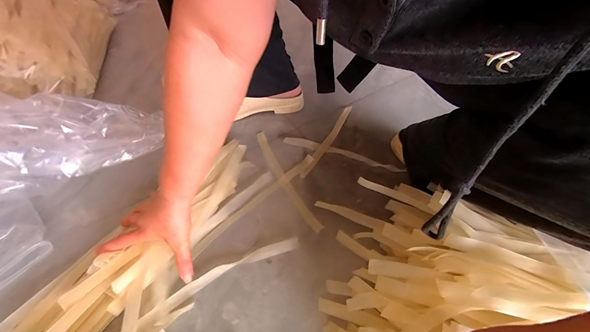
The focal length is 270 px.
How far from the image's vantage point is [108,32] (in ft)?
2.525

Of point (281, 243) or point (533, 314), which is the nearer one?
point (533, 314)

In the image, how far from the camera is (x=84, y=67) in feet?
1.966

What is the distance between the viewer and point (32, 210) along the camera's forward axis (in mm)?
457

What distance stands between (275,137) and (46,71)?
1.548 ft

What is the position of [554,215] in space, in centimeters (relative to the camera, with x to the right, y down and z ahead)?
(20.8, 4.0, 21.0)

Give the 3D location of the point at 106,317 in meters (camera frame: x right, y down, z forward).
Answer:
(-0.267, 0.214, 0.378)

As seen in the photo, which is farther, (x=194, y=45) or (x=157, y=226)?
(x=157, y=226)

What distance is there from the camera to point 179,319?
38.3 cm

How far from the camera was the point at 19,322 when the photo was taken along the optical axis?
36.1 cm

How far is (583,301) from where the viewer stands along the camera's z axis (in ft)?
0.892

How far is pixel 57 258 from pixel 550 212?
2.096 ft

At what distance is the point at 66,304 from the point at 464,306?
499 millimetres

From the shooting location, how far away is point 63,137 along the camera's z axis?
48.0cm

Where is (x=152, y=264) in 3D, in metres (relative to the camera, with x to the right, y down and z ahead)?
(-0.213, 0.148, 0.401)

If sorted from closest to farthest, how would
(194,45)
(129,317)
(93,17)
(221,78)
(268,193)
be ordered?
(194,45) → (221,78) → (129,317) → (268,193) → (93,17)

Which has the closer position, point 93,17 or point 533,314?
point 533,314

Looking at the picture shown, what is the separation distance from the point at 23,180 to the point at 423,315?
0.645 m

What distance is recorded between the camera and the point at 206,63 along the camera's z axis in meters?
0.279

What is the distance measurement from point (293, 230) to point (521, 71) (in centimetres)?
37.6

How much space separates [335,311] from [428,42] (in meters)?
0.346

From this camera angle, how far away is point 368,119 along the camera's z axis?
2.095 ft

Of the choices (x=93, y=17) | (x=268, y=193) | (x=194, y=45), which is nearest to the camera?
(x=194, y=45)
